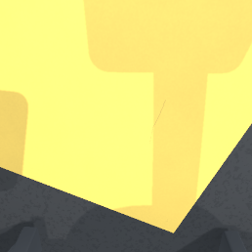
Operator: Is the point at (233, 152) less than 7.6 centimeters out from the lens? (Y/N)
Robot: N
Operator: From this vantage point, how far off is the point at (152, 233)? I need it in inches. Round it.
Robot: 5
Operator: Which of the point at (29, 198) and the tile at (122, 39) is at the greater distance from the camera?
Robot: point at (29, 198)
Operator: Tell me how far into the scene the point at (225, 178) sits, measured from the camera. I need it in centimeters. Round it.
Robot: 12
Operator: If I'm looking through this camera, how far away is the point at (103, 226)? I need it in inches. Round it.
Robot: 5
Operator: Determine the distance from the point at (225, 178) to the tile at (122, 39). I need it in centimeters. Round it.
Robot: 7
